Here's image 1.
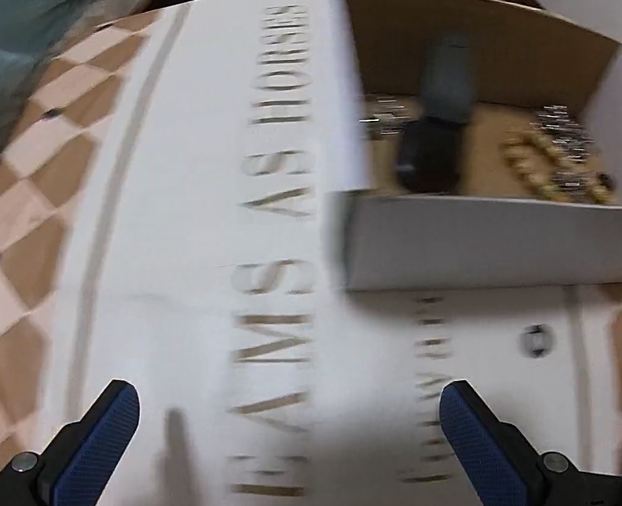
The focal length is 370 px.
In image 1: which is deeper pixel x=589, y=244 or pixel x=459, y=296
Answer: Pixel x=459, y=296.
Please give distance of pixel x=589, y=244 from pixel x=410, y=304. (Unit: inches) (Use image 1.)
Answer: About 3.0 inches.
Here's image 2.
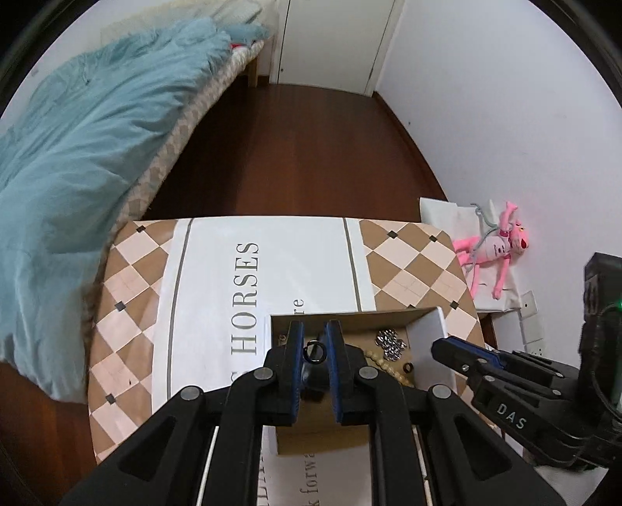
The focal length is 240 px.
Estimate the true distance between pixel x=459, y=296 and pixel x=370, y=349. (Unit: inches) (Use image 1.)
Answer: About 1.7 inches.
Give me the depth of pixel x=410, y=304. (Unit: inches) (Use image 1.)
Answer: About 5.7 inches.
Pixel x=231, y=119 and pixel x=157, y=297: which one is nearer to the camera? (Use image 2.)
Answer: Pixel x=157, y=297.
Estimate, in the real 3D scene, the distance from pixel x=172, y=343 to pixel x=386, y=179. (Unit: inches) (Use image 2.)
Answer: About 47.1 inches.
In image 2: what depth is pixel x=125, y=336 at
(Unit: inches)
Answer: About 8.4 inches.
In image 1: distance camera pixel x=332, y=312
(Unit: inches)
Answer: About 5.7 inches.
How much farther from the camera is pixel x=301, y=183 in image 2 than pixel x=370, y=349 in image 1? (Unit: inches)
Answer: 34.7 inches.
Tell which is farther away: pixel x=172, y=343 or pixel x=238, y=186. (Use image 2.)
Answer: Pixel x=238, y=186.
